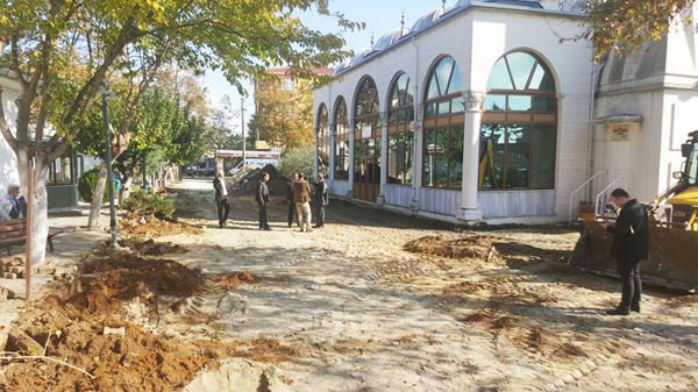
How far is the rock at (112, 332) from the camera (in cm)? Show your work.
Opposite edges: (102, 331), (125, 331)
True span ≈ 23.3 cm
Apparent span = 125 − 102 = 23 px
Focal length ≈ 470 px
Distance from the camera = focal length × true span ÷ apparent span = 470 × 23.3 ÷ 23 = 476.1 cm
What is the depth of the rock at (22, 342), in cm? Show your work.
Opposite edges: (6, 341), (43, 349)
True span ≈ 36.1 cm
Apparent span = √((43 − 6)² + (349 − 341)²) = 38 px
Distance from the camera = focal length × true span ÷ apparent span = 470 × 36.1 ÷ 38 = 446.5 cm
